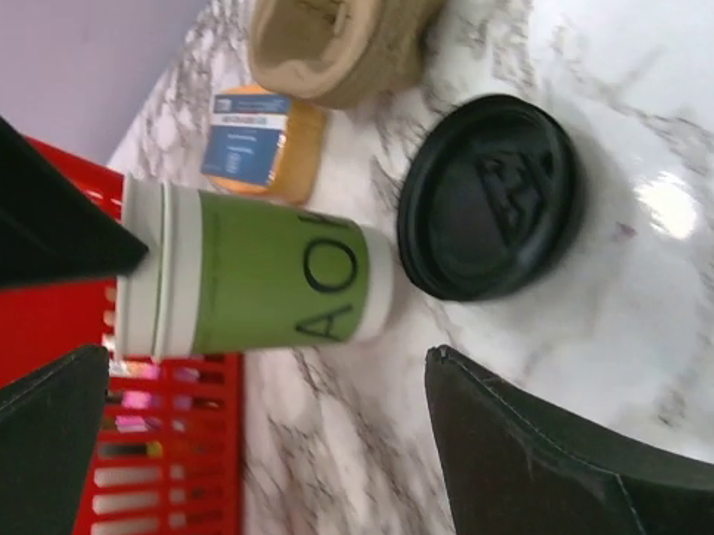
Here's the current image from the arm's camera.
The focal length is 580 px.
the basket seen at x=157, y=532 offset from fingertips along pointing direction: 2.9 cm
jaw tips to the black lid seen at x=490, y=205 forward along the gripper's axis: 11.3 cm
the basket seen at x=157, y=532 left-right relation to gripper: left
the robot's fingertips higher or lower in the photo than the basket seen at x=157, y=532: higher
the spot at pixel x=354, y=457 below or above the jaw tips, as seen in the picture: below
